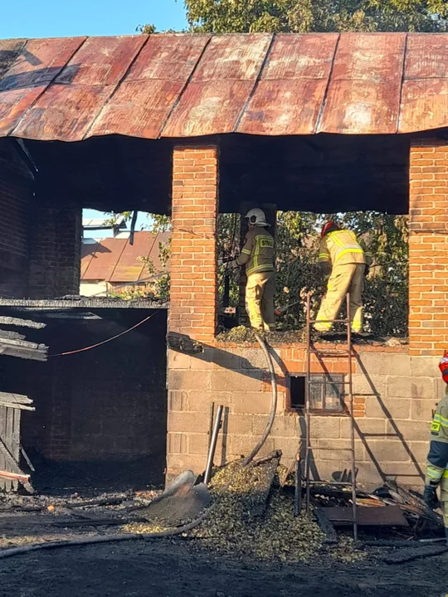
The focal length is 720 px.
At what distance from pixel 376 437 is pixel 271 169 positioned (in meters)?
4.70

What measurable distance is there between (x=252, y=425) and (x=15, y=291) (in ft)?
18.4

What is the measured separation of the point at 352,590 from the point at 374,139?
6.10 m

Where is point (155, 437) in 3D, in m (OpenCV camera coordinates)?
(-1.27, 2.58, 13.37)

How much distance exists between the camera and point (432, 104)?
8.98 meters

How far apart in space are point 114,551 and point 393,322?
12.9 m

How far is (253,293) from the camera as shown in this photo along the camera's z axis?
10352 millimetres

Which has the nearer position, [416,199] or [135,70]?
[416,199]

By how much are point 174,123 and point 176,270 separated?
1933mm

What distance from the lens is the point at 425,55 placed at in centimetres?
1002

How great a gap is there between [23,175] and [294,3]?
380 inches

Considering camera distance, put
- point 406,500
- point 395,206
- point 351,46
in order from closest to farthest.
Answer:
point 406,500, point 351,46, point 395,206

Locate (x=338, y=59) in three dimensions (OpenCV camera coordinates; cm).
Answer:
(162, -341, 1025)

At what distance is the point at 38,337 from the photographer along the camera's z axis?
1253cm

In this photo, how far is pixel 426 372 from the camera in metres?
8.82

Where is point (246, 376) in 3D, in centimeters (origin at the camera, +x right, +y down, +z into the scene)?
(29, 100, 925)

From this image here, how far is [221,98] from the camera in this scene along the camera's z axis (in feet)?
32.0

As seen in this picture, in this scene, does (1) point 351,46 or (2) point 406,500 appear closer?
(2) point 406,500

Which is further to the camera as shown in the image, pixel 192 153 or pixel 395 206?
pixel 395 206

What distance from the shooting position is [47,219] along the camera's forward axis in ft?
42.9

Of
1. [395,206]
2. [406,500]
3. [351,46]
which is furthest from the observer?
[395,206]

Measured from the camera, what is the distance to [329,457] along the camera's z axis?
8945 millimetres

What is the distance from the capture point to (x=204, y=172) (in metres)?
9.46
